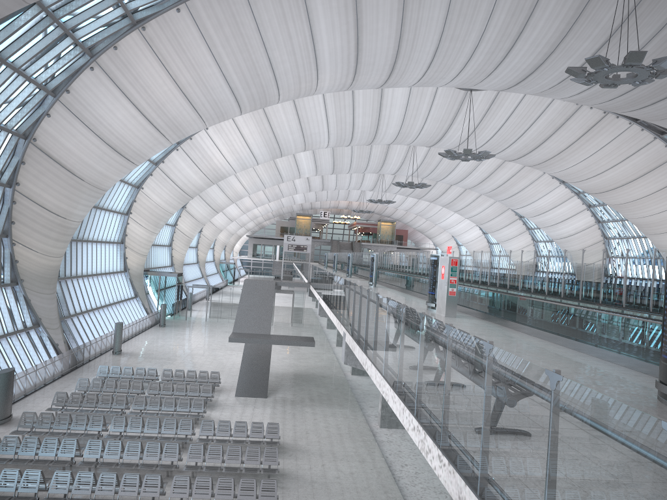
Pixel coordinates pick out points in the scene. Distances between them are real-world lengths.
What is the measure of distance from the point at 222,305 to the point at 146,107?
90.5 feet

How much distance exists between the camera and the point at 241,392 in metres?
26.1

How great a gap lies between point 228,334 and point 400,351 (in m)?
39.1

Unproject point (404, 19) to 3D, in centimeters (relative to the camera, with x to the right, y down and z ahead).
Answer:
(315, -1027, 2577)

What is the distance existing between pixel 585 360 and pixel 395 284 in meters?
21.3

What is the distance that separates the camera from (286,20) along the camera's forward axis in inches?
975

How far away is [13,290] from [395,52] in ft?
70.3

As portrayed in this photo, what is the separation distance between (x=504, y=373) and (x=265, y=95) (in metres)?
27.8

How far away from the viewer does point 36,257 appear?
27.9 metres

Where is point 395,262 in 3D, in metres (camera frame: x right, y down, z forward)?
(4.34, 0.84, 40.29)

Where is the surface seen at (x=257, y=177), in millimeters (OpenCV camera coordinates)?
(-8312, -7956, 63274)

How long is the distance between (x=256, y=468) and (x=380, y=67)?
20.7m

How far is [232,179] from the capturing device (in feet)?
204

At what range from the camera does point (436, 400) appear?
5.12m

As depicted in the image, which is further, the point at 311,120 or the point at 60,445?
the point at 311,120

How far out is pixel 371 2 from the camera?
972 inches

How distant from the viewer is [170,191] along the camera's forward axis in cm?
4510

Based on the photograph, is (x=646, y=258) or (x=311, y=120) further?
(x=311, y=120)

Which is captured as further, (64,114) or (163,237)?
(163,237)

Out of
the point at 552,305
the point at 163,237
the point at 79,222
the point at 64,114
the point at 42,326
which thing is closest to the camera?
the point at 552,305

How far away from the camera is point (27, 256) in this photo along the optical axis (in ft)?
90.0

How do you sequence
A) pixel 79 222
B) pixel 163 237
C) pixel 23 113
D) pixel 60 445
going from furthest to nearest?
1. pixel 163 237
2. pixel 79 222
3. pixel 23 113
4. pixel 60 445

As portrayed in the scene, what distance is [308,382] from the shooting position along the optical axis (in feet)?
97.3
